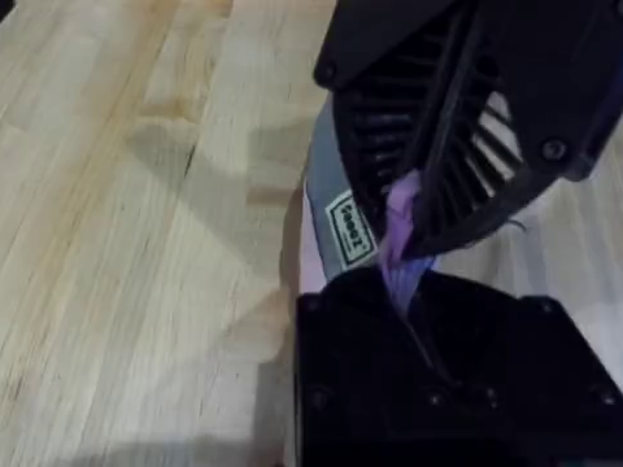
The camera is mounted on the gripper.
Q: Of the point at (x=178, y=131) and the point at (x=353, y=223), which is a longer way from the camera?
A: I'd go with the point at (x=178, y=131).
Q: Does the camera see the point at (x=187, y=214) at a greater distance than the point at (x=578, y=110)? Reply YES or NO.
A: YES
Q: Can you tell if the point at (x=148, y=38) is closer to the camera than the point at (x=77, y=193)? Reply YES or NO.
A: NO
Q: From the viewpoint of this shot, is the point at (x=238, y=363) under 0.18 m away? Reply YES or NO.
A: NO
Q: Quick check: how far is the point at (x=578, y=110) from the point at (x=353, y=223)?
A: Estimated: 0.095 m.
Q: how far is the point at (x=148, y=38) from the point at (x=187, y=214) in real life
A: ~0.171 m
